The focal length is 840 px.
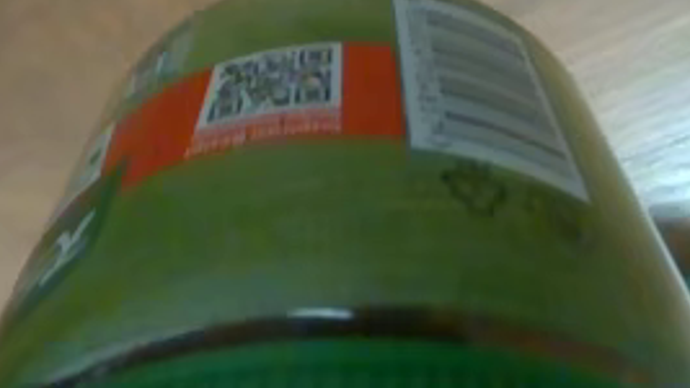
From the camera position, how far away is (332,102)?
71mm

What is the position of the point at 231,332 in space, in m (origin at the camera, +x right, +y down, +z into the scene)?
(-0.007, 0.008, 0.053)

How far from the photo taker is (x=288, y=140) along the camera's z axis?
0.220 ft

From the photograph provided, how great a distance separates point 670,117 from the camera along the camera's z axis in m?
0.237

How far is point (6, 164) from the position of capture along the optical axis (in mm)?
242

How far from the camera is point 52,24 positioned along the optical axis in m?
0.227

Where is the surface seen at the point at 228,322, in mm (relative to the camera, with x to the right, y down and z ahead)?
(-7, 8, 53)

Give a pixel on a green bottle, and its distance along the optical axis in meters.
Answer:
[316,208], 0.060 meters

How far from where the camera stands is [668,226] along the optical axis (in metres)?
0.251

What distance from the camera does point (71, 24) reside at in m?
0.226

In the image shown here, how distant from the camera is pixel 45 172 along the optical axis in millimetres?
243
